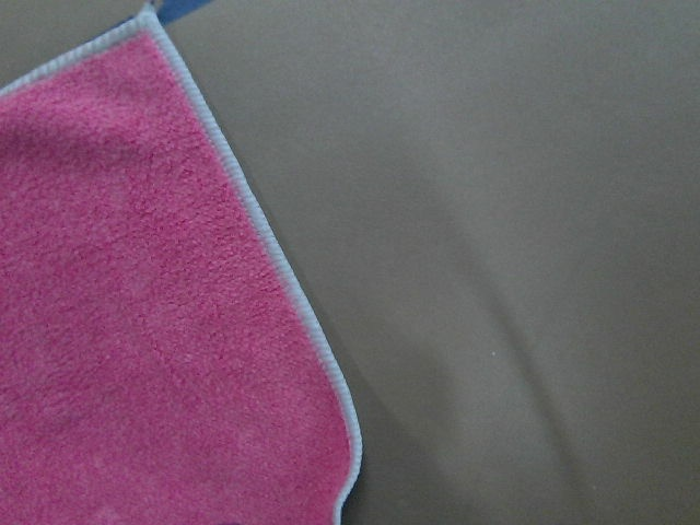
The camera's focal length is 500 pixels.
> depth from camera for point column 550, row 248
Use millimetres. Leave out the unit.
203
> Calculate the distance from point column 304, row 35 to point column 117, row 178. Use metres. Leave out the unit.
0.097
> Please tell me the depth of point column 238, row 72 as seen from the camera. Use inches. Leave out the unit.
8.1
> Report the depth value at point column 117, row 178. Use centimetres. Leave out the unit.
20.7
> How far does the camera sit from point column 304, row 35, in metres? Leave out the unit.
0.206
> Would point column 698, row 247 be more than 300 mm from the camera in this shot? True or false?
false
